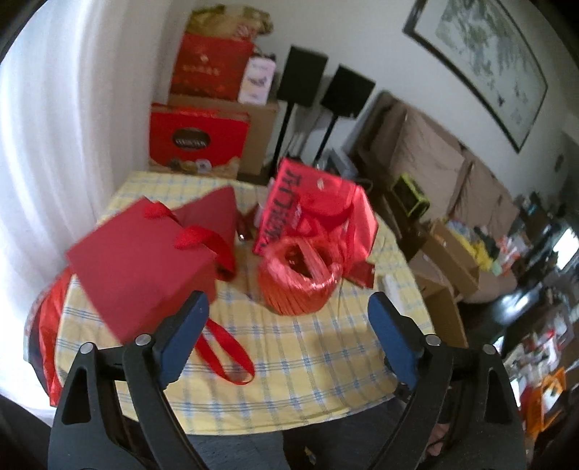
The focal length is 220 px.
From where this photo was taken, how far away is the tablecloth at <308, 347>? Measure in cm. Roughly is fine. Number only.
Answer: 26
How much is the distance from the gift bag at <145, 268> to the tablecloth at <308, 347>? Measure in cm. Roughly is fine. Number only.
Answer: 21
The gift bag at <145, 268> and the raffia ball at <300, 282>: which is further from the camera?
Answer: raffia ball
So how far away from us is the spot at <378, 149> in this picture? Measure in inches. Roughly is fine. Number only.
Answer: 40
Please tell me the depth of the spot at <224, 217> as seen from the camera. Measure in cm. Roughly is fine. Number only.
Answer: 29
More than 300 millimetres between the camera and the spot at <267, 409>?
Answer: Nope.
